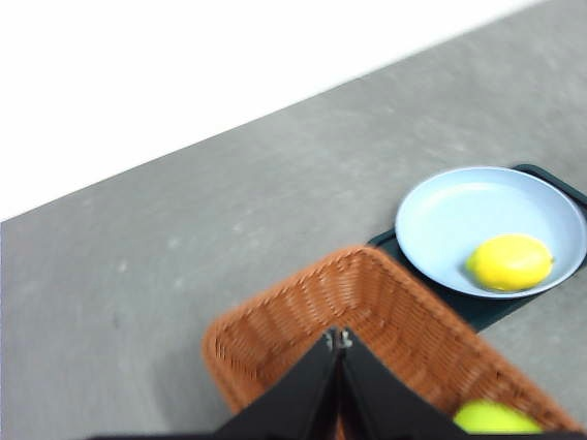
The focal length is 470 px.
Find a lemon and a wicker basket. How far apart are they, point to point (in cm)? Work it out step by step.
Lemon: pixel (511, 262), depth ~ 45.5 cm
Wicker basket: pixel (354, 288), depth ~ 48.6 cm
Difference in the image plane ~ 15.2 cm
Depth difference = 48.6 - 45.5 = 3.1 cm
Straight-line distance = sqrt(difference in the image plane**2 + depth difference**2) = sqrt(15.2**2 + 3.1**2) = 15.5 cm
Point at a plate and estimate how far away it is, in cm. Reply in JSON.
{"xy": [462, 207], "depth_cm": 58.4}
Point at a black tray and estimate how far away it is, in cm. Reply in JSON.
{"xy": [481, 312], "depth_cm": 47.4}
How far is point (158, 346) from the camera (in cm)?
49.7
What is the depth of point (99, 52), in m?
0.62
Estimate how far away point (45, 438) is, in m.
0.44
